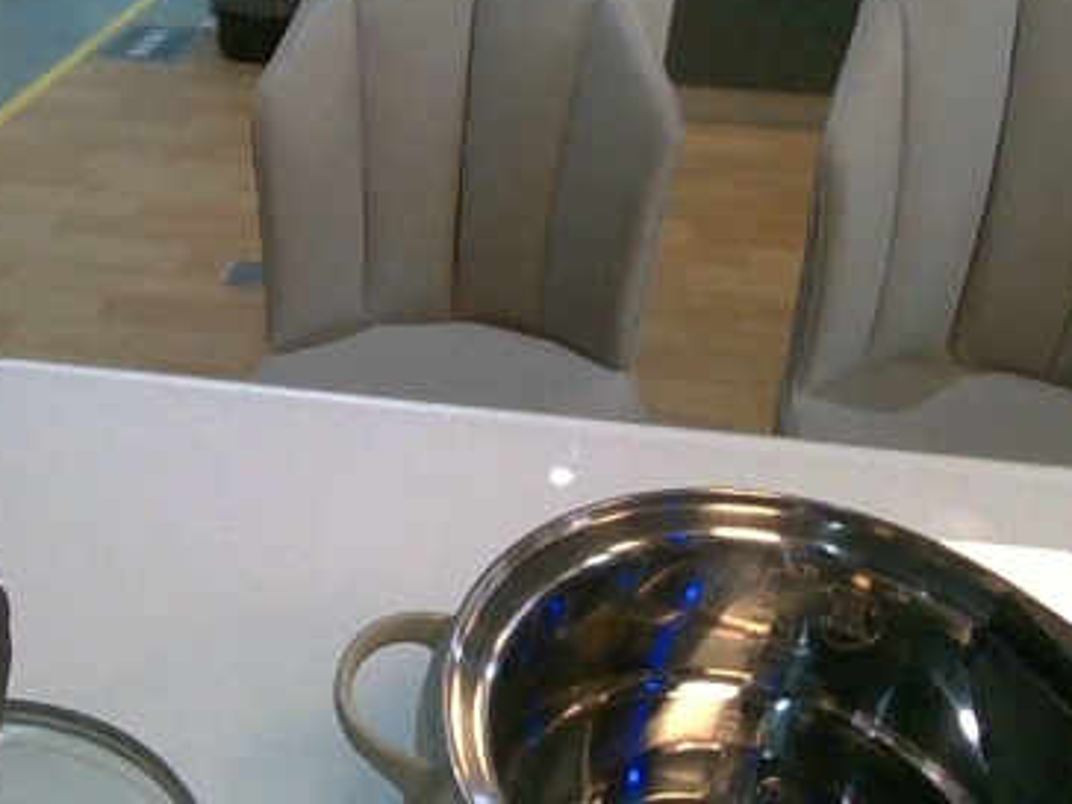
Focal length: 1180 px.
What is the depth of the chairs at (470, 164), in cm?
131.2
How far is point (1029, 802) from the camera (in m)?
0.09
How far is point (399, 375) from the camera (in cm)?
139.3
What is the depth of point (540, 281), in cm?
145.5
